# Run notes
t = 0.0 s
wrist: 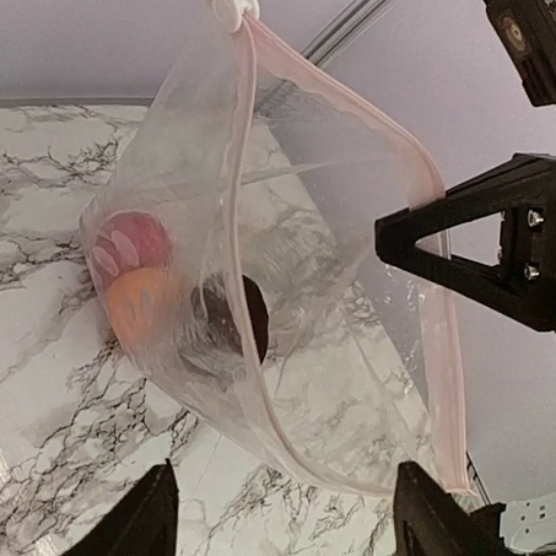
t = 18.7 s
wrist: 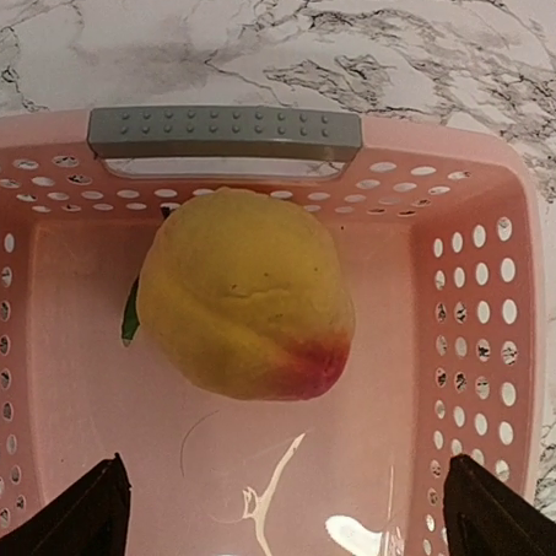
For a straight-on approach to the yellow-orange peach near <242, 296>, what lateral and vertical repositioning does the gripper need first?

Left by 0.5 inches and up by 1.3 inches

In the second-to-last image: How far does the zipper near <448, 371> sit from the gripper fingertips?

4.3 inches

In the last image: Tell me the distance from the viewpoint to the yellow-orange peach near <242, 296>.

4.6 inches

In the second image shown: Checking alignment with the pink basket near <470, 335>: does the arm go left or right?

Right

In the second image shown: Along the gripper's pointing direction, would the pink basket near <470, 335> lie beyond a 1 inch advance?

Yep

